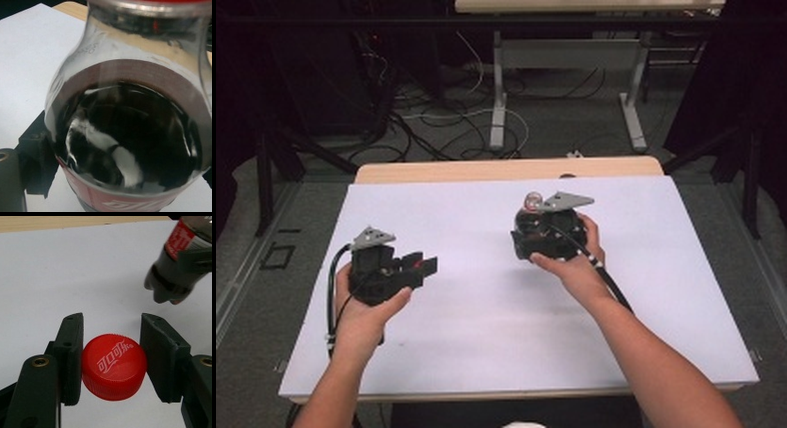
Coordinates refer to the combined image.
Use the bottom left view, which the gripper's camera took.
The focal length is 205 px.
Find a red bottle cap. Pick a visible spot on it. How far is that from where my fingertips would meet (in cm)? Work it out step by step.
Where the fingertips would meet: at (116, 332), depth ≈ 11.2 cm
Red bottle cap: at (113, 368), depth ≈ 9.0 cm
Forward = object depth - fingertip depth = 9.0 - 11.2 = -2.2 cm
Right of the fingertips ≈ -0.3 cm
Down from the fingertips ≈ 1.5 cm
Distance = √(forward² + right² + down²) = √((-2.2)² + (-0.3)² + 1.5²) = 2.7 cm
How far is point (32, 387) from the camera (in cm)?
6.0
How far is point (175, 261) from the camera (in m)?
0.225
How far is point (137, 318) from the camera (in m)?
0.333
